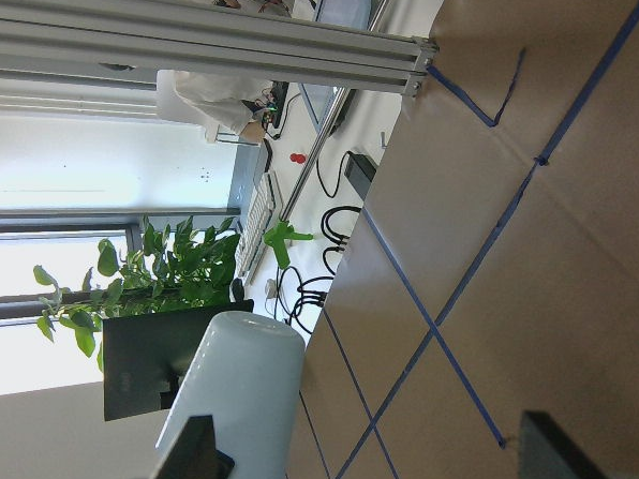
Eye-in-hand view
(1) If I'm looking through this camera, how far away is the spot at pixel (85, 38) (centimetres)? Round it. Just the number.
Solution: 46
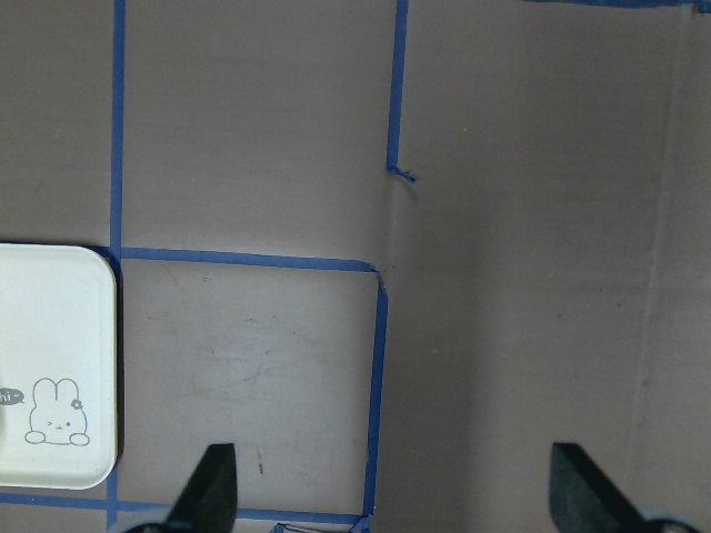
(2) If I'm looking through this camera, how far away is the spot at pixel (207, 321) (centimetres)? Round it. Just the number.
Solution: 47
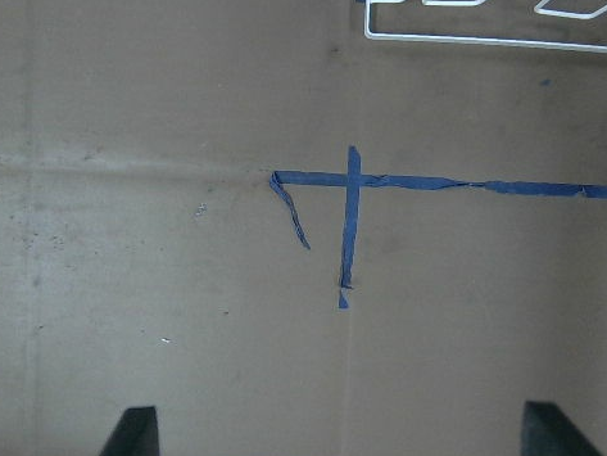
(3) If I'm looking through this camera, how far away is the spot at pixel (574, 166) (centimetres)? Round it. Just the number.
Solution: 47
